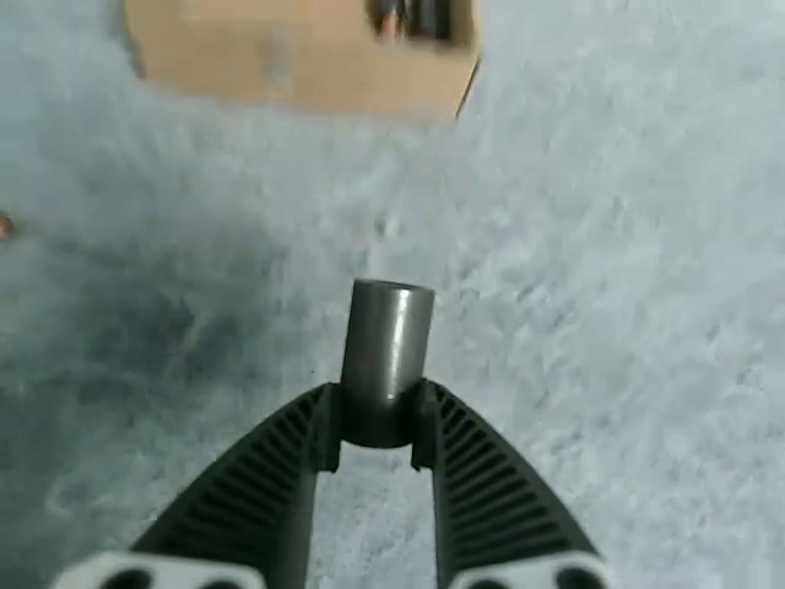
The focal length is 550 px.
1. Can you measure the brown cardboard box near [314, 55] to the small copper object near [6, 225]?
0.142 meters
